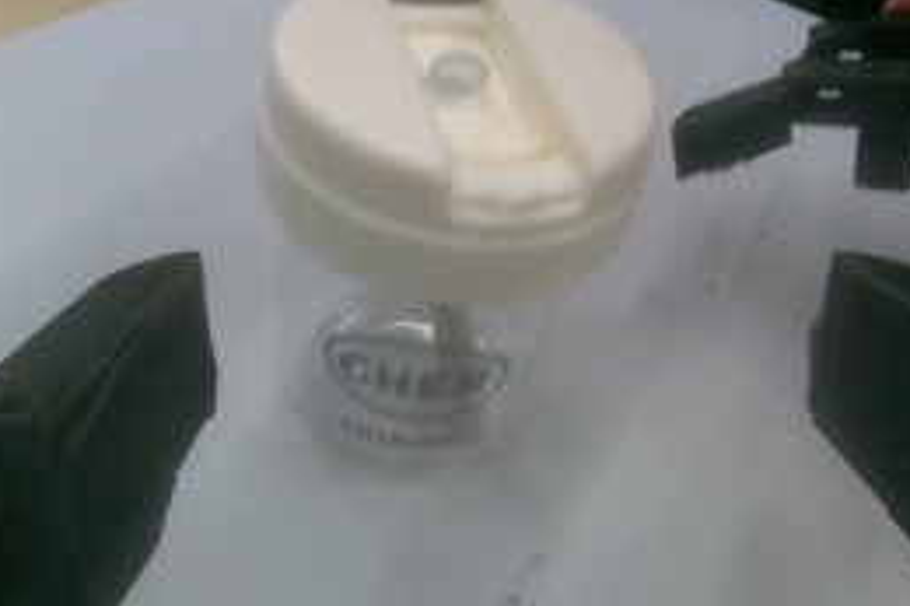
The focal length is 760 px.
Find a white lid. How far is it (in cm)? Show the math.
Pixel: (456, 134)
Edge pixels: (265, 97), (643, 172)
Apparent span = sqrt((643 - 265)^2 + (172 - 97)^2) = 385 px
Physical span ≈ 7.2 cm
Distance from the camera = focal length * physical span / apparent span = 760 * 7.2 / 385 = 14.2 cm
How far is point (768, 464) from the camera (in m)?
0.234
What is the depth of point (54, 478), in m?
0.062
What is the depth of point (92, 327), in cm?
7.6
